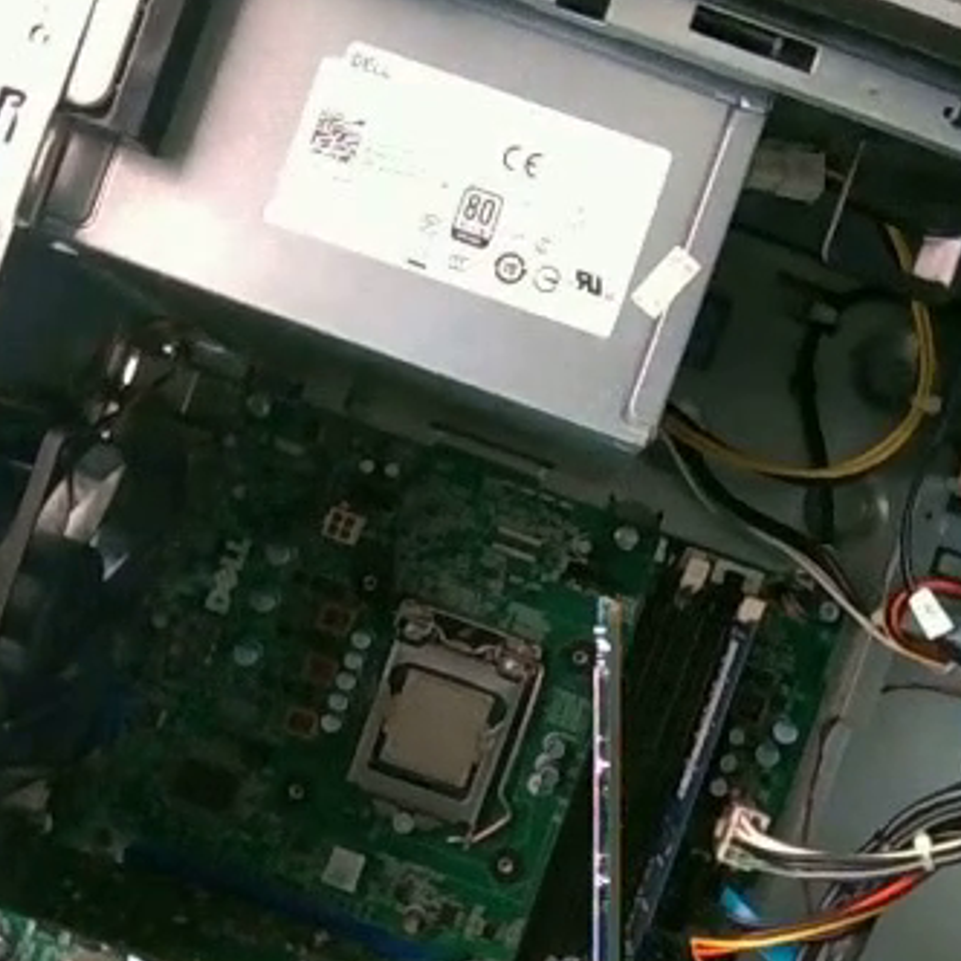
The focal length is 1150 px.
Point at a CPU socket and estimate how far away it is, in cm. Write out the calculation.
Pixel: (447, 719)
Edges: (414, 811), (476, 627)
Apparent size = √((476 - 414)² + (811 - 627)²) = 194 px
Actual size ≈ 6.5 cm
Distance = focal length · actual size / apparent size = 1150 · 6.5 / 194 = 38.5 cm
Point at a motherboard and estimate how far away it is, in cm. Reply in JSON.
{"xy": [288, 881], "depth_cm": 38.8}
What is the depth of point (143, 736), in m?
0.39
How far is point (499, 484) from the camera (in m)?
0.39
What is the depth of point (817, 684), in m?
0.39
